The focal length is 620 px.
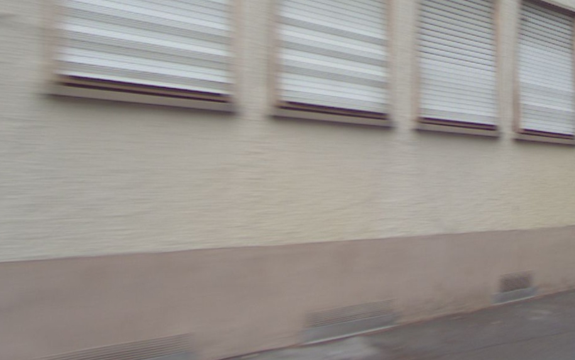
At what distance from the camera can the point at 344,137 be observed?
487 centimetres

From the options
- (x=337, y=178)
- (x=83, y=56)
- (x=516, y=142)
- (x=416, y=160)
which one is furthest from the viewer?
(x=516, y=142)

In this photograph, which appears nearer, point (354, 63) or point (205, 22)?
point (205, 22)

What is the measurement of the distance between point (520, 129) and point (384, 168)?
72.9 inches

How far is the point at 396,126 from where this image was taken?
5.18m

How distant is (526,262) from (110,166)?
436 cm

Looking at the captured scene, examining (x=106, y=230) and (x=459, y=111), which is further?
(x=459, y=111)

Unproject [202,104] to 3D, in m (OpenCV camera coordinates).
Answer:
(-0.55, -0.47, 4.15)

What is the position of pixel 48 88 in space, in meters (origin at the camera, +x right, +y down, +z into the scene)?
(-1.32, -0.49, 3.64)

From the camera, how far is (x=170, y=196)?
4112 mm

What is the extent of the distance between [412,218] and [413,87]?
109cm

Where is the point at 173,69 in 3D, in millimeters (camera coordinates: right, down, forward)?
(-714, -677, 4060)

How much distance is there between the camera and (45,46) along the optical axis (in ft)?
12.0

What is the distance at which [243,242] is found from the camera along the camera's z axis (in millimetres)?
4430

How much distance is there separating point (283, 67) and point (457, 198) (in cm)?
219

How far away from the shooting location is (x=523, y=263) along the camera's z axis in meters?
6.26

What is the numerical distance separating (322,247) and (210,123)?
4.17ft

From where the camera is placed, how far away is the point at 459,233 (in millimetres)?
5694

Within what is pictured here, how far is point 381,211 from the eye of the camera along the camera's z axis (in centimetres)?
512

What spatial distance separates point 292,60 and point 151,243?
158 centimetres

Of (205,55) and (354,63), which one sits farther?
(354,63)

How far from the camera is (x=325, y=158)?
15.8 feet

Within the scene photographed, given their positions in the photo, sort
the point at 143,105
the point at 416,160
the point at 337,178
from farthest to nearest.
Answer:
the point at 416,160 > the point at 337,178 > the point at 143,105
